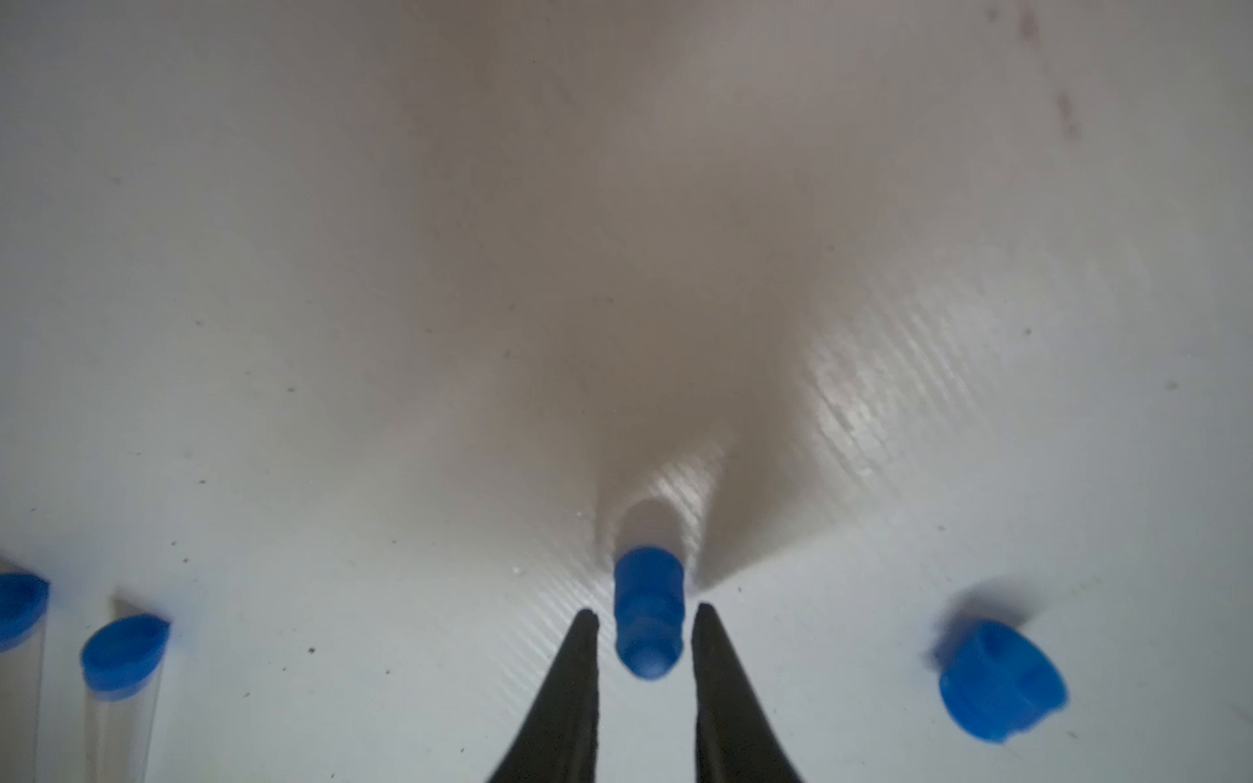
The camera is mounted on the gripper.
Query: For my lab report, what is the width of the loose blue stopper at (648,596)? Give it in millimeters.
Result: around 15mm
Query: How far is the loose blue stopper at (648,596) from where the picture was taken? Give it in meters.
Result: around 0.091m
